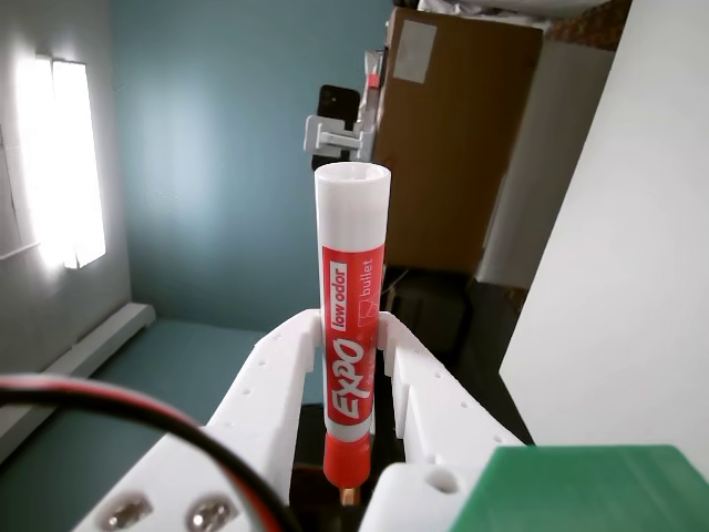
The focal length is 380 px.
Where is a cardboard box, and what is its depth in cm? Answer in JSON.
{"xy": [459, 72], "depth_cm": 64.4}
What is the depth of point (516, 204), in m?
0.70
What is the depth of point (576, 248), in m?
0.40
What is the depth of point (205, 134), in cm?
319.2
